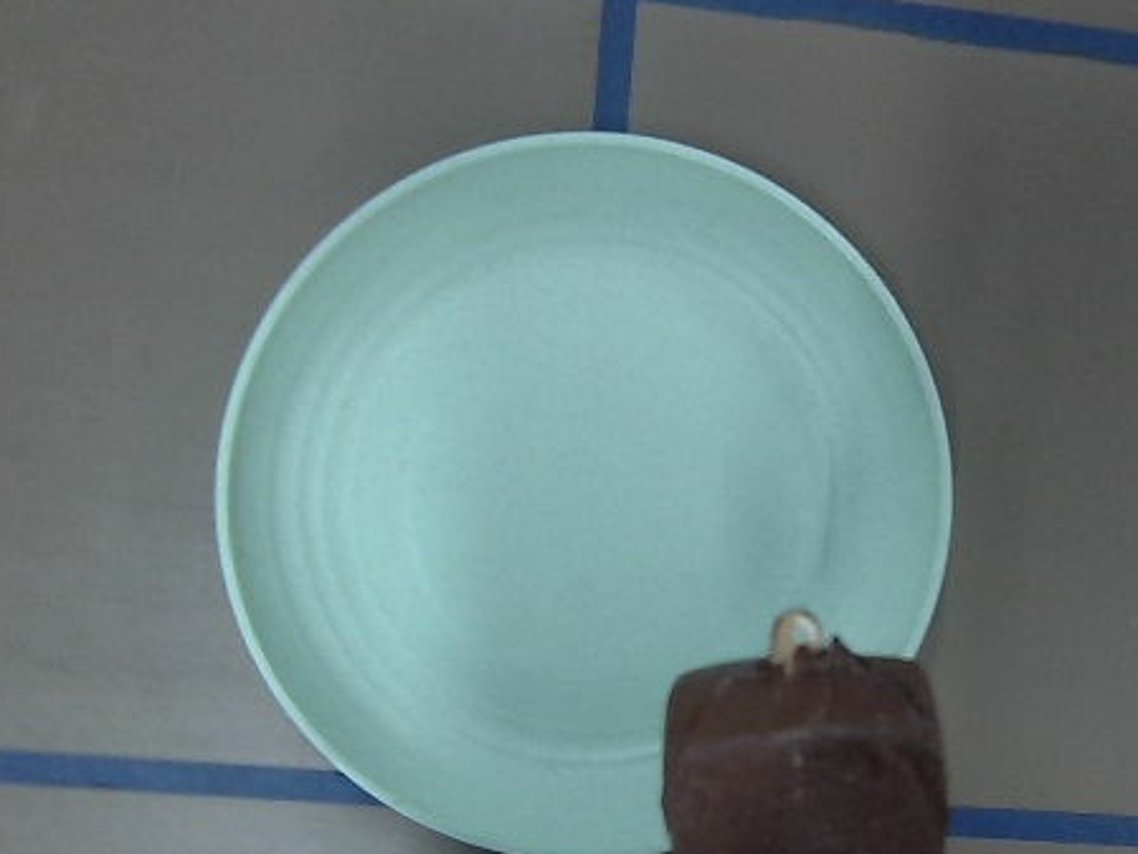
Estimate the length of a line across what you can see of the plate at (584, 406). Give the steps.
Actual size ≈ 19.8 cm
Opposite edges: (285, 709), (856, 254)
Apparent size = sqrt((856 - 285)^2 + (709 - 254)^2) = 730 px
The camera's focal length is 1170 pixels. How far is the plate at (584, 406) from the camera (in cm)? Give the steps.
Depth = focal length * actual size / apparent size = 1170 * 19.8 / 730 = 31.7 cm
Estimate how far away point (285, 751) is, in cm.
34.3
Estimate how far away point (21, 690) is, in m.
0.33
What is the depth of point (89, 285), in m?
0.33
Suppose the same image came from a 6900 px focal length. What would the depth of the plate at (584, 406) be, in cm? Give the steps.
Depth = focal length * actual size / apparent size = 6900 * 19.8 / 730 = 187.2 cm
